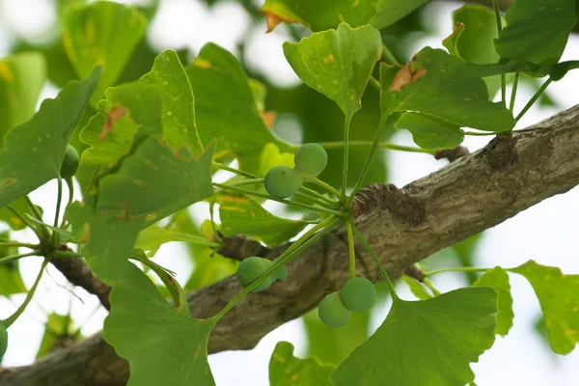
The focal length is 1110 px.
How far off is the cluster of green ginkgo fruit at (297, 174) from whoever took this picture? -> 55.5 centimeters
In the actual world, the unripe green ginkgo nut at (358, 294) is how far from the dark green leaf at (442, 92)? -> 11.1 centimeters
How long would a straight line from the thin stem at (281, 200) to the cluster of green ginkgo fruit at (297, 174) be? -> 1.8 centimeters
what is distance of the thin stem at (281, 200) to the camera -> 56.4 centimeters
